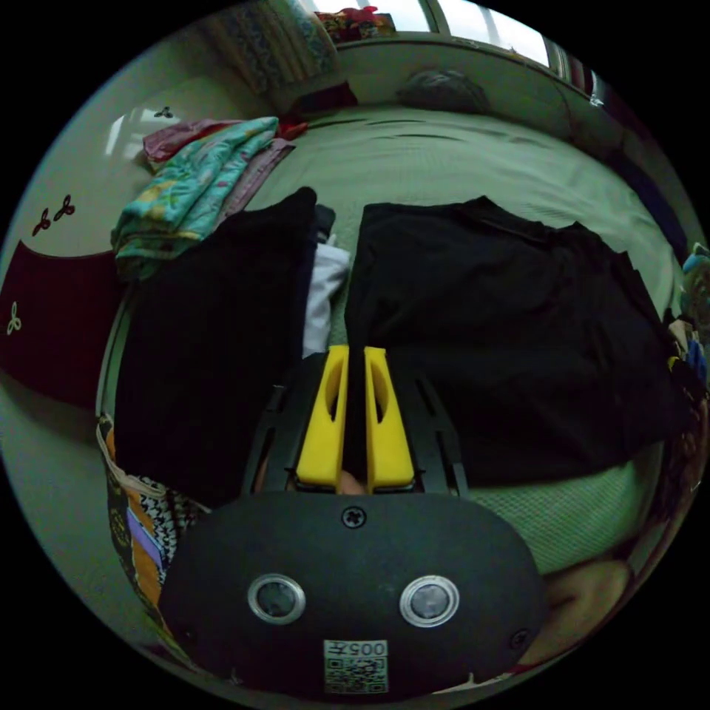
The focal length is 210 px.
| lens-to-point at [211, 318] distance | 16.6 cm |
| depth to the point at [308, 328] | 19.6 cm |
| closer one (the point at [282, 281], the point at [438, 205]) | the point at [282, 281] |
